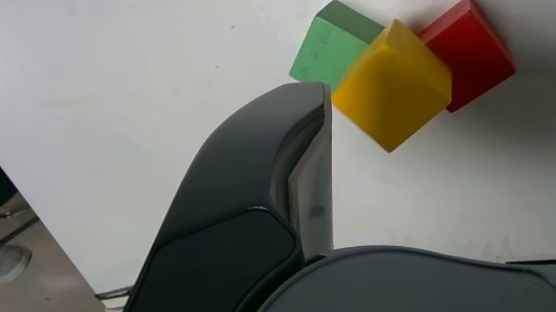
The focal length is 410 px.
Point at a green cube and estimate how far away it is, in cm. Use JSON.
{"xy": [341, 32], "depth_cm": 21.6}
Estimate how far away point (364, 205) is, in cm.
32.1
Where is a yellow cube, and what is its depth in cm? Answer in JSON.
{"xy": [397, 86], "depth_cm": 18.2}
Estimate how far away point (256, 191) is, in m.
0.080
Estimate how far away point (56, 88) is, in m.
0.352
